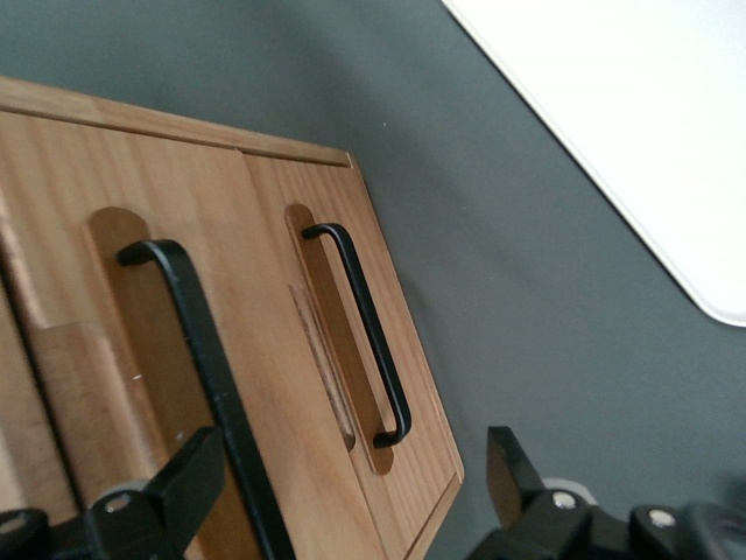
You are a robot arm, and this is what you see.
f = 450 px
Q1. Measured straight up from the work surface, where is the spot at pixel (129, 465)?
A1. Approx. 11.9 inches.

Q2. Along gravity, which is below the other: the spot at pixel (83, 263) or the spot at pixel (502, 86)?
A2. The spot at pixel (502, 86).

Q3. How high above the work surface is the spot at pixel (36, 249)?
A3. Approx. 12.1 inches.

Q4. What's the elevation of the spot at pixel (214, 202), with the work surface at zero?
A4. Approx. 8.3 inches.

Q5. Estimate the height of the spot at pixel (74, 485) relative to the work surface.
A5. Approx. 12.7 inches.

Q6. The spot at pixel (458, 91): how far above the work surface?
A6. Approx. 0.0 inches.

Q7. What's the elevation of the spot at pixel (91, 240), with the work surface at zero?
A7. Approx. 11.3 inches.

